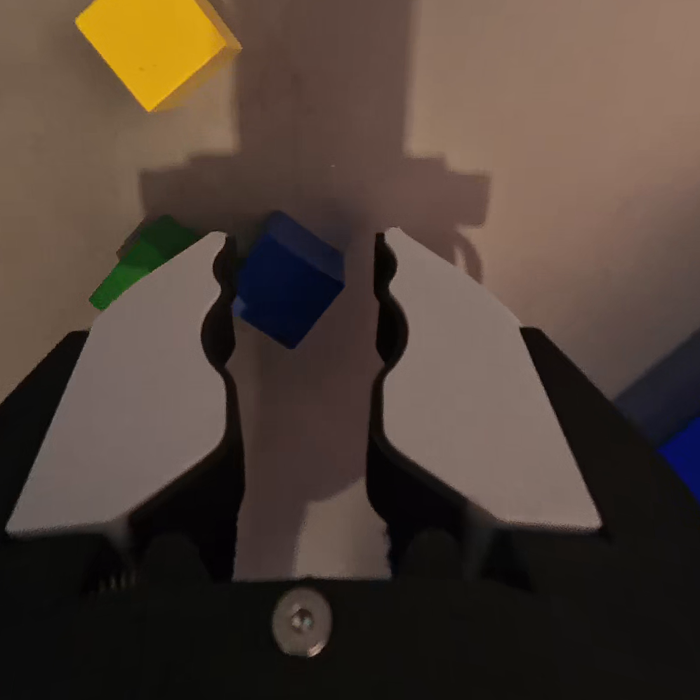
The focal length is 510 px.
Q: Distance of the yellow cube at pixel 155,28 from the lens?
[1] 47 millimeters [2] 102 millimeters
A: 2
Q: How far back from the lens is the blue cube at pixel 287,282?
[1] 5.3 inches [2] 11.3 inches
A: 1
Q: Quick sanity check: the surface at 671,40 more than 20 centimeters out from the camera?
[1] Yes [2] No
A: 2
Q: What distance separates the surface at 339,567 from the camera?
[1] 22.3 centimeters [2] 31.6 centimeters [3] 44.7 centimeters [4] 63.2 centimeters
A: 1
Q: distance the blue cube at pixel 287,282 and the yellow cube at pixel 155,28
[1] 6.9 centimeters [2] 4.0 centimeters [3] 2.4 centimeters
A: 1
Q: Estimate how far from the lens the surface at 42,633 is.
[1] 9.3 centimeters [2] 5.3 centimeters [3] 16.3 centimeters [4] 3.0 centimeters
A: 2
